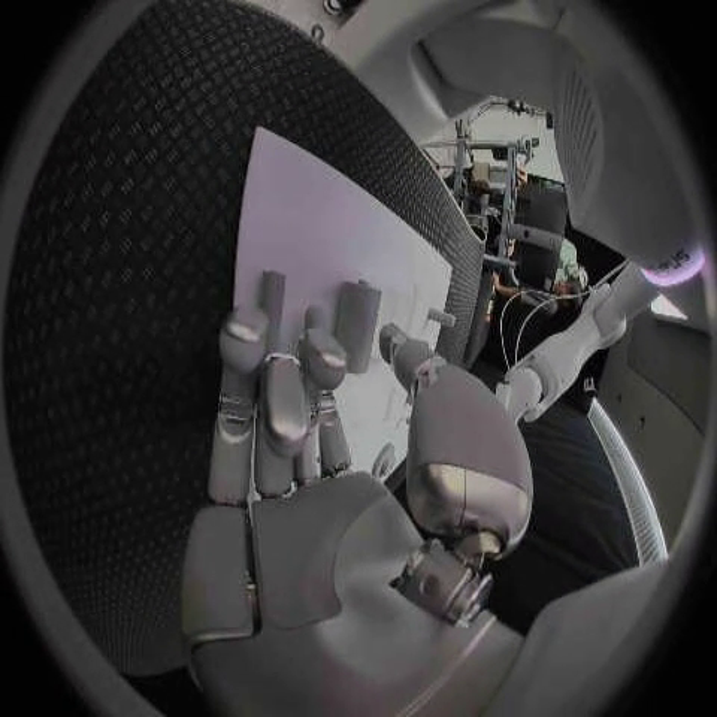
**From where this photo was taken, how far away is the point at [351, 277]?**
It's roughly 172 mm from the lens.

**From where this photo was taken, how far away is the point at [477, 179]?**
It's roughly 1010 mm from the lens.

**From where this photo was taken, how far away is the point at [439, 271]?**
It's roughly 320 mm from the lens.

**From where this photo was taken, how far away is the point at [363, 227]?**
It's roughly 167 mm from the lens.

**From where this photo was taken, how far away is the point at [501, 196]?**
It's roughly 1312 mm from the lens.

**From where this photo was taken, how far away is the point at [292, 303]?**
It's roughly 137 mm from the lens.

